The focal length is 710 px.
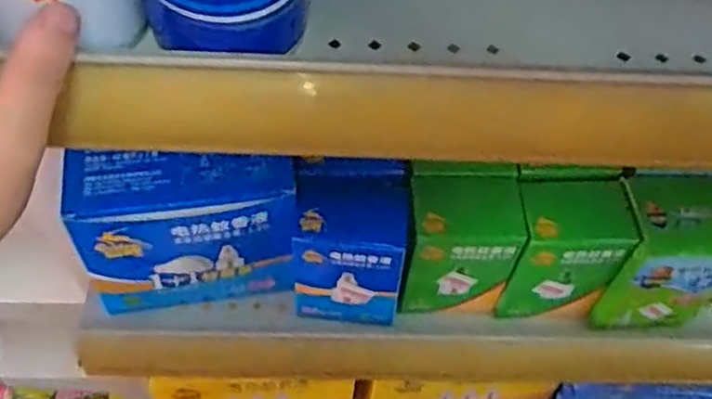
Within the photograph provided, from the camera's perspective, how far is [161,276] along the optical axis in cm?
45.4

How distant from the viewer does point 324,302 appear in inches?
18.85

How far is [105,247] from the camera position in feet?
1.367

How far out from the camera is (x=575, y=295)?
18.88 inches

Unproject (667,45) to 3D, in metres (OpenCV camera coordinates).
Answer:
(0.139, -0.069, 0.318)

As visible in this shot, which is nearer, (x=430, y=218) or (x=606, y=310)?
(x=430, y=218)

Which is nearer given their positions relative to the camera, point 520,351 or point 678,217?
point 678,217

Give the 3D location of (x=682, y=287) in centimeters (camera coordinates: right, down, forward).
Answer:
(20.6, 5.5, 44.9)

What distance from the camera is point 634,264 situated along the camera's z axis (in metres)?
0.436

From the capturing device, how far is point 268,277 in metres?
0.494

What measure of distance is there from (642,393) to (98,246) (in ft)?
1.601

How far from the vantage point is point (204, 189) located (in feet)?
1.364

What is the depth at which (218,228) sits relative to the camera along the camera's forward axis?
41.6 cm

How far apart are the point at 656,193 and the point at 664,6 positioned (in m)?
0.150

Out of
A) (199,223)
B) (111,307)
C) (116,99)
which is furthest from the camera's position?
(111,307)

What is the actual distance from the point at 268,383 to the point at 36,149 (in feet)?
1.327

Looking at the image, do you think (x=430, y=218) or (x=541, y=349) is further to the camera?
(x=541, y=349)

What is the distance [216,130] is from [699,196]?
31.0cm

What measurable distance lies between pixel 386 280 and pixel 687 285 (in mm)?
189

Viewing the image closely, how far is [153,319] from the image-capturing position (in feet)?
1.626

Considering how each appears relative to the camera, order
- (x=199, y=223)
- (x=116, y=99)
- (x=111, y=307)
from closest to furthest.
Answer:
(x=116, y=99)
(x=199, y=223)
(x=111, y=307)

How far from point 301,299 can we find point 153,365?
0.397 feet

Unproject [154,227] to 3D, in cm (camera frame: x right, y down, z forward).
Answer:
(-11.6, 1.6, 41.1)
